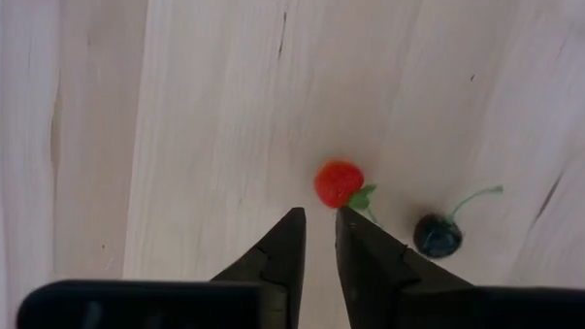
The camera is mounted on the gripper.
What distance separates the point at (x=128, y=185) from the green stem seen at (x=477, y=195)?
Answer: approximately 8.0 inches
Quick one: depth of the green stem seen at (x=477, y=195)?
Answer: approximately 6.9 inches
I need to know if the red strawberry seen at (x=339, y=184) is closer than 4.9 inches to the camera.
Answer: no
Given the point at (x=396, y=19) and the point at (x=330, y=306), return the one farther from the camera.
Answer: the point at (x=330, y=306)
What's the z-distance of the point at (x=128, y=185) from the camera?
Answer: approximately 7.3 inches
